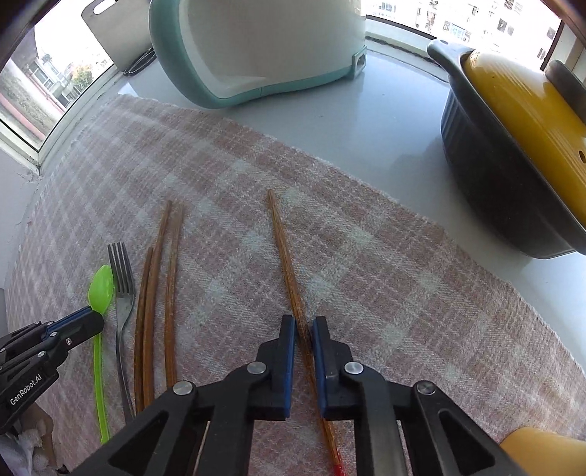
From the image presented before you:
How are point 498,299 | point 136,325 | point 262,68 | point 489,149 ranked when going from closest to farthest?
point 489,149 < point 498,299 < point 136,325 < point 262,68

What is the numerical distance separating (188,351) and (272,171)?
0.426ft

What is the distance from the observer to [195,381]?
0.12 m

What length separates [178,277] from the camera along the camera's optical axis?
0.14m

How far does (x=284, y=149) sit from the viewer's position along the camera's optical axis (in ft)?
0.54

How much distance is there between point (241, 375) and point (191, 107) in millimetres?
246

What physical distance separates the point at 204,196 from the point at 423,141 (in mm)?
171

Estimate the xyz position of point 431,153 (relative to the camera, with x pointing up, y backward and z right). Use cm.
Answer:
(6.7, -15.2, 10.5)

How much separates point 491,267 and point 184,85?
0.821 feet

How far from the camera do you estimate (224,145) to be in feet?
0.57

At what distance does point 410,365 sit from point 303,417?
2.66 inches

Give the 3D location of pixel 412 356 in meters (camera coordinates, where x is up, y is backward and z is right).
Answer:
(-0.064, -0.108, 0.067)

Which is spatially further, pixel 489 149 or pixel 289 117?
pixel 289 117

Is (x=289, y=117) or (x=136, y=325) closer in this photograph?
(x=136, y=325)

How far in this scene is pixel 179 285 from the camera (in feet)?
0.46

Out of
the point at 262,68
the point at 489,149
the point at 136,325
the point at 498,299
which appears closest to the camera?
the point at 489,149

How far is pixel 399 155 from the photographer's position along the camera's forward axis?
15.4 cm

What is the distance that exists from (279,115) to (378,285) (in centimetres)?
15.3

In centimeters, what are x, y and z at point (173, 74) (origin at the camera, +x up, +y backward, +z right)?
(12.0, -12.5, -8.6)

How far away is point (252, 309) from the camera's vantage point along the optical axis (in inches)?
5.09

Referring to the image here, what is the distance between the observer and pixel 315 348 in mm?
95

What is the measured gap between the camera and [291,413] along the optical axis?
0.11 meters
